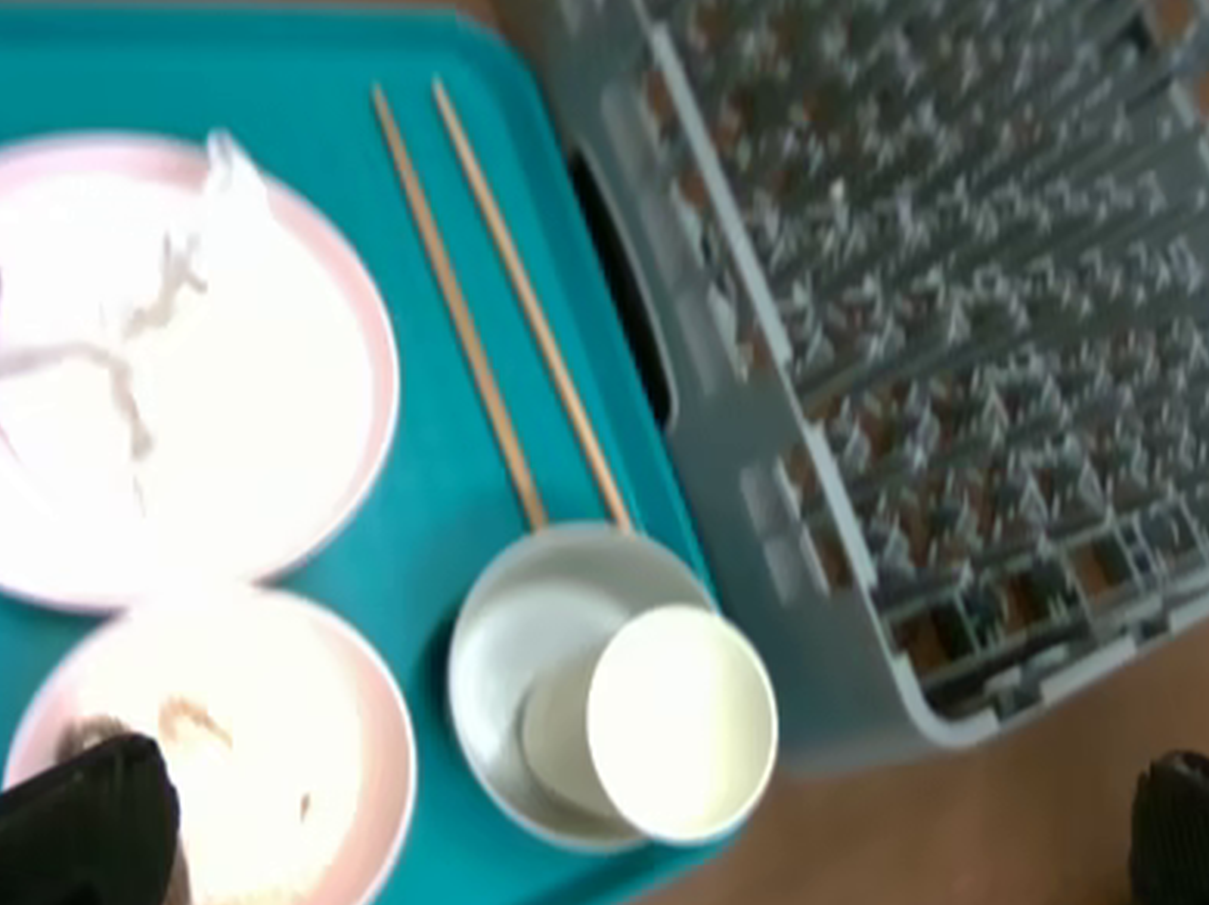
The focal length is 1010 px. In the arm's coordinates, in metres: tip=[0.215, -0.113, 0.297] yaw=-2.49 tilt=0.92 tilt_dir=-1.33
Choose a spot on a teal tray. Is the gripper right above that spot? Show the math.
Teal tray: pixel (4, 69)
Spot straight below the gripper: (236, 801)
Error right in the image: about -0.126 m
Error up in the image: about 0.271 m
Image right, in the arm's axes = (cos(yaw), sin(yaw)) = (cos(-2.49), sin(-2.49)) = (-0.795, -0.606)
Image up, in the arm's axes = (-sin(yaw), cos(yaw)) = (0.606, -0.795)
Move = error right * image right + error up * image up = -0.126 * (-0.795, -0.606) + 0.271 * (0.606, -0.795) = (0.264, -0.139) m
New position = tip + move = (0.215, -0.113) + (0.264, -0.139) = (0.479, -0.252) m
Distance to move = sqrt(0.264^2 + (-0.139)^2) = 0.298 m
Lined up (within 0.02 m)? 0.298 >= 0.02, so no
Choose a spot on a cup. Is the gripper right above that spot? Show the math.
Cup: pixel (649, 720)
Spot straight below the gripper: (236, 801)
Error right in the image: about 0.121 m
Error up in the image: about 0.028 m
Image right, in the arm's axes = (cos(yaw), sin(yaw)) = (cos(-2.49), sin(-2.49)) = (-0.795, -0.606)
Image up, in the arm's axes = (-sin(yaw), cos(yaw)) = (0.606, -0.795)
Move = error right * image right + error up * image up = 0.121 * (-0.795, -0.606) + 0.028 * (0.606, -0.795) = (-0.079, -0.096) m
New position = tip + move = (0.215, -0.113) + (-0.079, -0.096) = (0.136, -0.209) m
Distance to move = sqrt((-0.079)^2 + (-0.096)^2) = 0.124 m
Lined up (within 0.02 m)? 0.124 >= 0.02, so no
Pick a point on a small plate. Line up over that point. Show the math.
Small plate: pixel (581, 574)
Spot straight below the gripper: (236, 801)
Error right in the image: about 0.123 m
Error up in the image: about 0.092 m
Image right, in the arm's axes = (cos(yaw), sin(yaw)) = (cos(-2.49), sin(-2.49)) = (-0.795, -0.606)
Image up, in the arm's axes = (-sin(yaw), cos(yaw)) = (0.606, -0.795)
Move = error right * image right + error up * image up = 0.123 * (-0.795, -0.606) + 0.092 * (0.606, -0.795) = (-0.042, -0.148) m
New position = tip + move = (0.215, -0.113) + (-0.042, -0.148) = (0.173, -0.261) m
Distance to move = sqrt((-0.042)^2 + (-0.148)^2) = 0.154 m
Lined up to begin with (within 0.02 m)? 0.154 >= 0.02, so no
